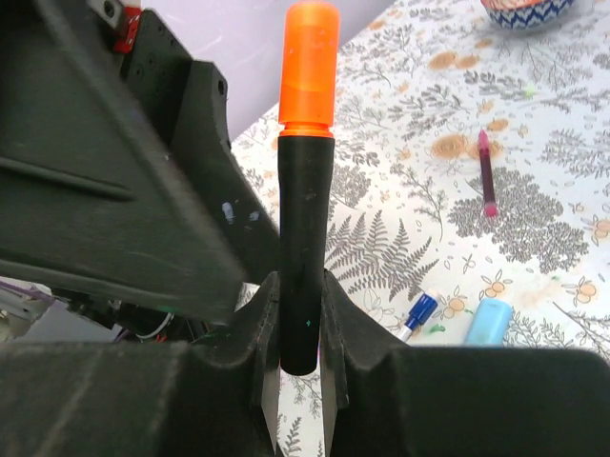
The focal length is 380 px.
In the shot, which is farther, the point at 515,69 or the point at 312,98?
the point at 515,69

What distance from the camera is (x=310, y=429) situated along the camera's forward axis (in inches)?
12.53

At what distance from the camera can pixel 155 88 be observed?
0.506 ft

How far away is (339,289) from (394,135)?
40.8cm

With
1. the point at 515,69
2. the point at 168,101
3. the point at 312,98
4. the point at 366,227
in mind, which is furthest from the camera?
the point at 515,69

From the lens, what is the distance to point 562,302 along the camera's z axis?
28.1cm

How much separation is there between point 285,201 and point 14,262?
2.65 inches

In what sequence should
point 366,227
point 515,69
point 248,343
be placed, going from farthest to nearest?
point 515,69 > point 366,227 > point 248,343

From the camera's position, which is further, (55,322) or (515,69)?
(55,322)

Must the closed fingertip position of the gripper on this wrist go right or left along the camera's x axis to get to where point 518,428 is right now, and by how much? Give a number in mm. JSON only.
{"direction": "right", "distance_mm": 19}

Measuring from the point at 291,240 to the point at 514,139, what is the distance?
374 mm

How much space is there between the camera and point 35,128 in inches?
3.48

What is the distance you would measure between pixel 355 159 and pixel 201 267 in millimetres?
433

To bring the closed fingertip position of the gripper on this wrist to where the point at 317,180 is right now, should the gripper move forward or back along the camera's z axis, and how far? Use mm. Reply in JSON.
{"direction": "back", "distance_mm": 44}

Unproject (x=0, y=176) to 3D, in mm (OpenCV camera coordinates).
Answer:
(-72, -13, 88)

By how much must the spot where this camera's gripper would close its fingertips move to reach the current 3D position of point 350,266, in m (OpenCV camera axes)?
(0.049, 0.017, 0.250)

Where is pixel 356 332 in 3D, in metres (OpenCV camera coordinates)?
(0.012, 0.023, 0.086)

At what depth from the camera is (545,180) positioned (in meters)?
0.346

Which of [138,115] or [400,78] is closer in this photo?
[138,115]

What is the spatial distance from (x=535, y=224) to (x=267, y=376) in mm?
327

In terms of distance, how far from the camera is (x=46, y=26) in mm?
89

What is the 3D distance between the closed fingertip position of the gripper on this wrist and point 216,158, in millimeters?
71

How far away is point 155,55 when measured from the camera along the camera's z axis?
0.491ft

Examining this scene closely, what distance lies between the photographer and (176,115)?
0.174m

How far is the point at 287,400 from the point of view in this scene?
0.344 meters

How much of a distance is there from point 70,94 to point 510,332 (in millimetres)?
313

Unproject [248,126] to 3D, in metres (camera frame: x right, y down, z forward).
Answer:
(-0.112, -0.210, 0.737)
